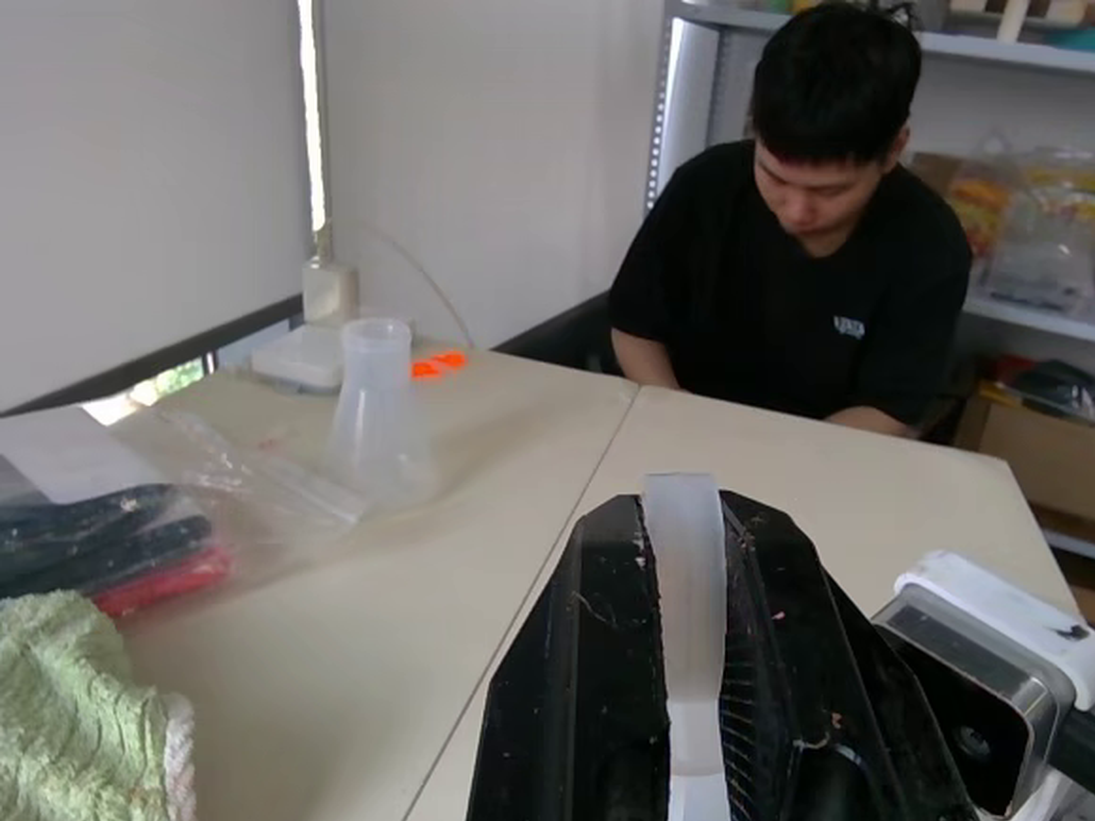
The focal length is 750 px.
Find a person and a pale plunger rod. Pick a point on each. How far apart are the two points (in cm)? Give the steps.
Person: at (810, 248), depth ≈ 96.5 cm
Pale plunger rod: at (684, 623), depth ≈ 8.6 cm
Offset in the image plane ≈ 39.2 cm
Depth offset = 96.5 − 8.6 = 87.9 cm
Distance = √(offset in the image plane² + depth offset²) = √(39.2² + 87.9²) = 96.2 cm
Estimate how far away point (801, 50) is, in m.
0.78
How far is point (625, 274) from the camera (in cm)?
108.6
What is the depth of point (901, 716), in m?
0.06
